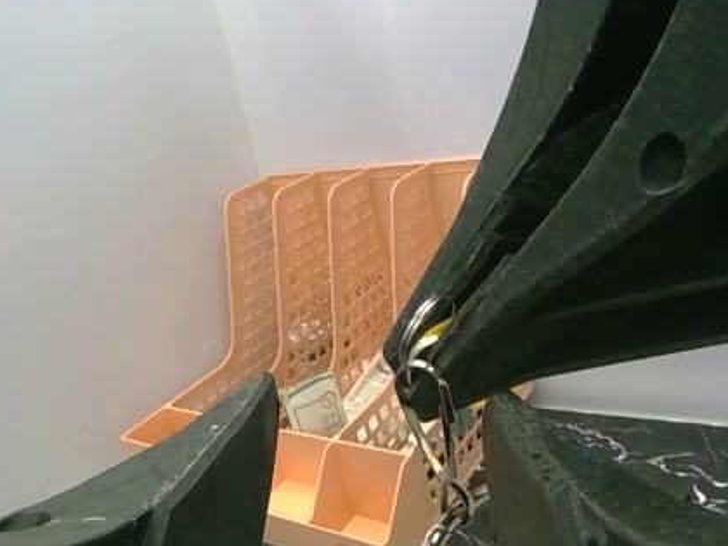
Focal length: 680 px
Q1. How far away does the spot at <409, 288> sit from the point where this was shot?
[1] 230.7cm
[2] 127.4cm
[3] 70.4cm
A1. [3]

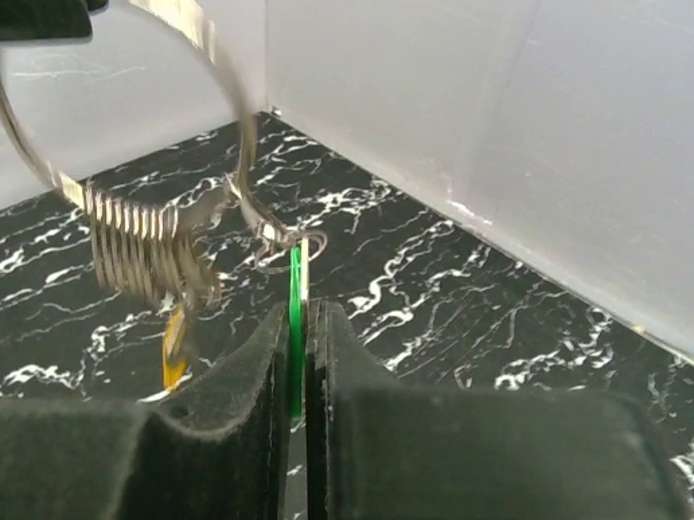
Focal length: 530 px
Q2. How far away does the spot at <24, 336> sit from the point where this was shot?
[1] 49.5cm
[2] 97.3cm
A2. [1]

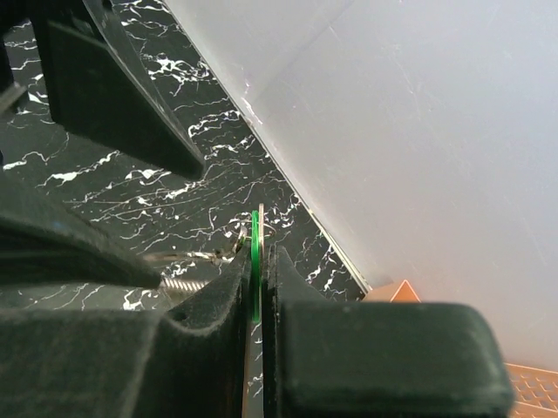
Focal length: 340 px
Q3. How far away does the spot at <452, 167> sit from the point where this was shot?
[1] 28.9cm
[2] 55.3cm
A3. [2]

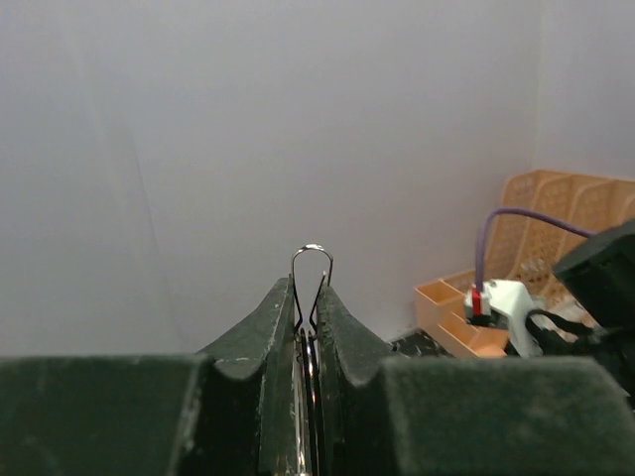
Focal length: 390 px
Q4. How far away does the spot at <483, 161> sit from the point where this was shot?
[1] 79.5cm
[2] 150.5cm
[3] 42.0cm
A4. [1]

